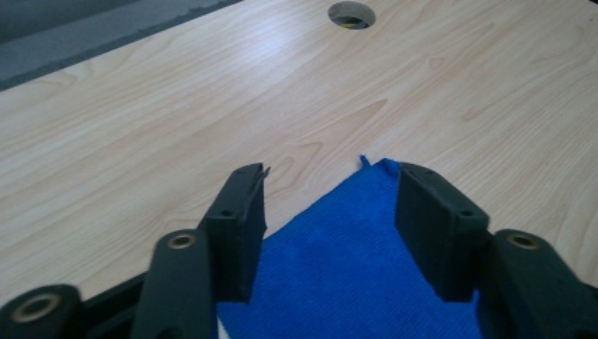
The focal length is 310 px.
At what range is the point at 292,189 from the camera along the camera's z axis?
204 millimetres

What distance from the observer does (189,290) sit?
0.054 meters

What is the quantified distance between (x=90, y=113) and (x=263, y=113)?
130 mm

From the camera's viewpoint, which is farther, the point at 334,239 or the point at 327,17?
the point at 327,17

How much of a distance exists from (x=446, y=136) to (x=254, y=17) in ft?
0.696

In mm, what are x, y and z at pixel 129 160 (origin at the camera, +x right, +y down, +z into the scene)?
(-117, -6, 210)

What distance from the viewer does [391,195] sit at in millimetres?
198

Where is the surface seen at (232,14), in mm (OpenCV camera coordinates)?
(-67, -153, 302)

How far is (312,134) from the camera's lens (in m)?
0.229

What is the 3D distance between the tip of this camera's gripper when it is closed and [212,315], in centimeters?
6.9

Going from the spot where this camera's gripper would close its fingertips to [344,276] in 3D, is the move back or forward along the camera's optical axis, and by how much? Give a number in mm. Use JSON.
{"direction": "forward", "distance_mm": 59}

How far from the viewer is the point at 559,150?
9.20 inches

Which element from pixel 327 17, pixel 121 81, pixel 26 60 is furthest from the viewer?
pixel 26 60

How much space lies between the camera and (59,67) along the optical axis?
1.049m

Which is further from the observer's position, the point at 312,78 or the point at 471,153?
the point at 312,78

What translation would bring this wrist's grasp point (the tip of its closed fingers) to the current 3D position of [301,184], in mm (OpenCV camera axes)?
(-9, 2, 93)

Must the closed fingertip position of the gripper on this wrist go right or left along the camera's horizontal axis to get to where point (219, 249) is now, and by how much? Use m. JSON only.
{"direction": "left", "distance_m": 0.028}

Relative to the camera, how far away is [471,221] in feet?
0.231

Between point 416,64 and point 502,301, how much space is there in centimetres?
25.8

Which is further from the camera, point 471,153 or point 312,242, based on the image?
point 471,153

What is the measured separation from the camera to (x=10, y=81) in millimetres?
1004

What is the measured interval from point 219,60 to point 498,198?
9.60 inches

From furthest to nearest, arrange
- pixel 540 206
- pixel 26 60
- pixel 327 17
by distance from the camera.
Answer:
pixel 26 60
pixel 327 17
pixel 540 206

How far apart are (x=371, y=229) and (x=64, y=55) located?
132.7 cm

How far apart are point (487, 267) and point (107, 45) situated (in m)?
1.372

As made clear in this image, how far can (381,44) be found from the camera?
29.0 cm

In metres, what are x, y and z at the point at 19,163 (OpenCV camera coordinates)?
(-0.189, -0.004, 0.205)
